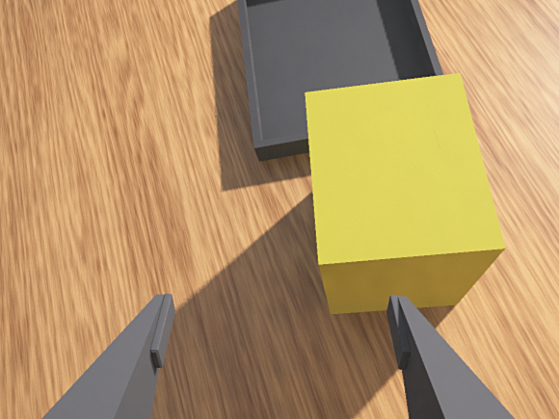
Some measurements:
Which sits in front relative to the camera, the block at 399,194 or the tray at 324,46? the block
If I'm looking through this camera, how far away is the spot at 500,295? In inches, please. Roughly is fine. 8 in
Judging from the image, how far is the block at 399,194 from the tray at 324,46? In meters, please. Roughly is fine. 0.16 m
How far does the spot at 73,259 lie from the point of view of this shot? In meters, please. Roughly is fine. 0.26 m
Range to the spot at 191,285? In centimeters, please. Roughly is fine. 24 cm
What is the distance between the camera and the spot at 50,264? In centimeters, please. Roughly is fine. 26 cm
